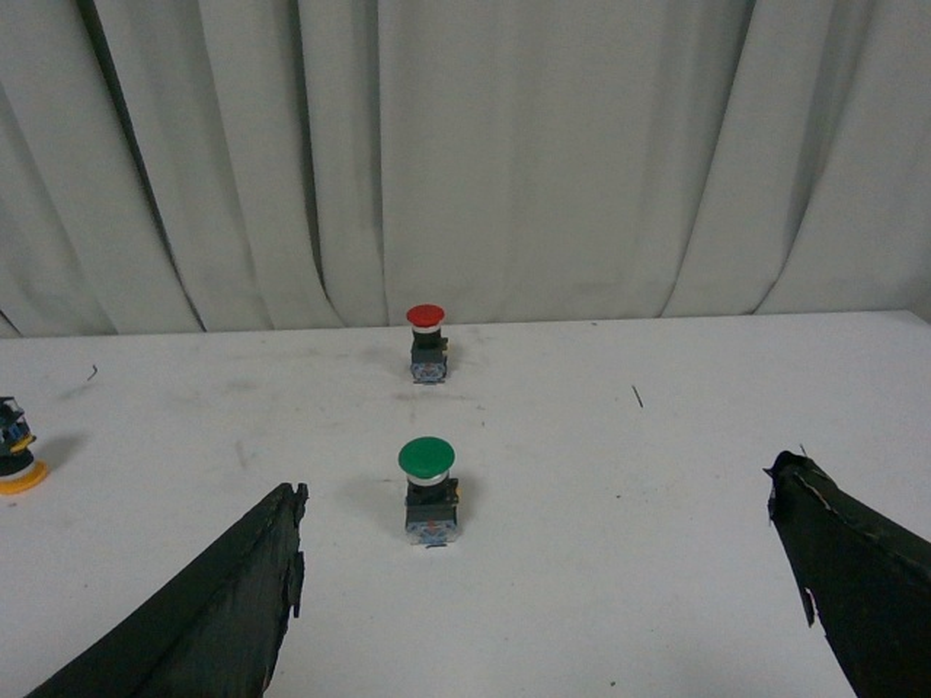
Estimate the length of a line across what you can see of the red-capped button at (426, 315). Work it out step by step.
Real span: about 3.7 cm
Endpoints: (406, 315), (444, 315)
Span in the image = 444 - 406 = 38 px
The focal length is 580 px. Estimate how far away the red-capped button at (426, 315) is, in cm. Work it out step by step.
Depth = focal length * real span / span in the image = 580 * 3.7 / 38 = 56.5 cm
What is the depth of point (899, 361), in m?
0.62
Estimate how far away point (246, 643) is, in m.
0.08
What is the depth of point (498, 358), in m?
0.65
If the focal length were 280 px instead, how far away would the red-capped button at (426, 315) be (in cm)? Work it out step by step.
Depth = focal length * real span / span in the image = 280 * 3.7 / 38 = 27.3 cm
